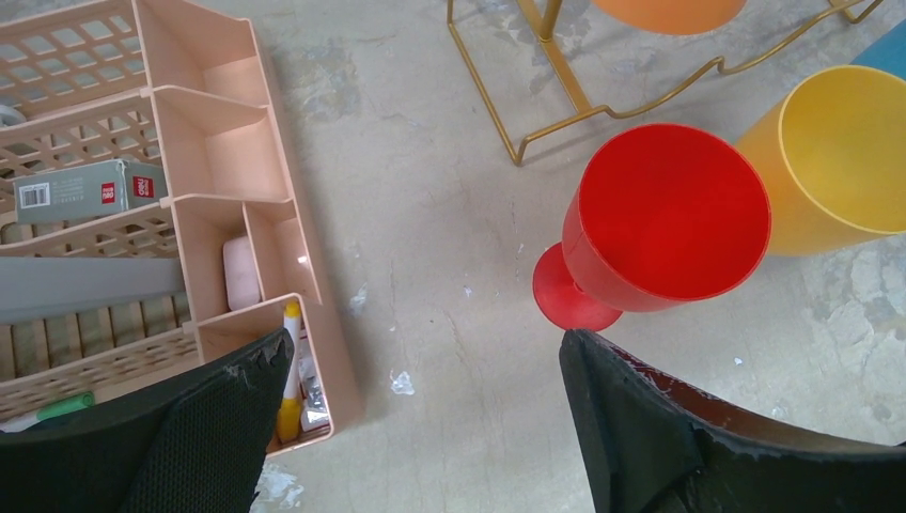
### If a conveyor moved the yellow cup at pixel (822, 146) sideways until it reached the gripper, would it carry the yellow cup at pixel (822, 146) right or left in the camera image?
left

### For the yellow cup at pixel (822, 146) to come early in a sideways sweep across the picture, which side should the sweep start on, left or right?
right

